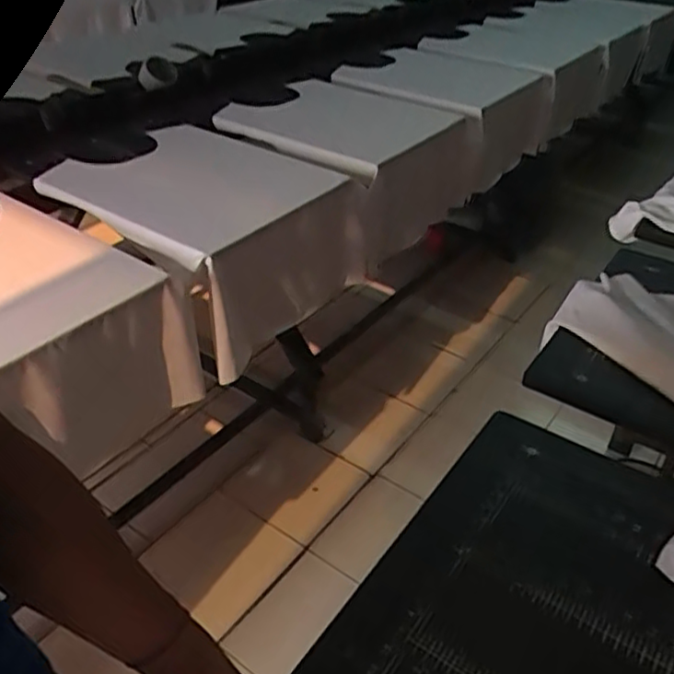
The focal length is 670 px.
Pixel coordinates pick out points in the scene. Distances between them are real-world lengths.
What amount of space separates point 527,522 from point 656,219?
0.805 m

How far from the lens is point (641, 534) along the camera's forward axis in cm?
63.9

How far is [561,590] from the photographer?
0.583m

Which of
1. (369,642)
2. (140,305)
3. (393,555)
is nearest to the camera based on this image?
(369,642)

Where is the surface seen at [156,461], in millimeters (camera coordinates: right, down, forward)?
(-546, 377, 2011)

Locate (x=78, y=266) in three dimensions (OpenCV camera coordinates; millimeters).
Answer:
(-431, -118, 1113)

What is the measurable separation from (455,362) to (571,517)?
1.926 meters

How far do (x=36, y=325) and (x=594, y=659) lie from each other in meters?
0.952

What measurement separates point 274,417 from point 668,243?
51.03 inches

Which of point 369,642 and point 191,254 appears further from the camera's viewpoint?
point 191,254

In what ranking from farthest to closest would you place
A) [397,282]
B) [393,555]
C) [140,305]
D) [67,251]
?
1. [397,282]
2. [67,251]
3. [140,305]
4. [393,555]

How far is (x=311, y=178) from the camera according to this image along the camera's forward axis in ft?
4.950

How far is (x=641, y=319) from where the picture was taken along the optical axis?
2.971ft

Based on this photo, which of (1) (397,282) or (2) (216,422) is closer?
(2) (216,422)

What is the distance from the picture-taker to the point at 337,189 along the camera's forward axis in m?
1.469

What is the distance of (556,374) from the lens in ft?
2.776

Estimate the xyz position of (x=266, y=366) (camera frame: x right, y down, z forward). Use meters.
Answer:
(-0.221, 0.094, 2.087)

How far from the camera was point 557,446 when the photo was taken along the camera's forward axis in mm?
722

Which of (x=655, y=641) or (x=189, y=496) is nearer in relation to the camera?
(x=655, y=641)

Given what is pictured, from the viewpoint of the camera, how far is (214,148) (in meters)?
1.602

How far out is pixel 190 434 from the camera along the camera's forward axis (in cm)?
207.6

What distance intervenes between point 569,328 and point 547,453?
0.257m

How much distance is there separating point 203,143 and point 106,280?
650 mm
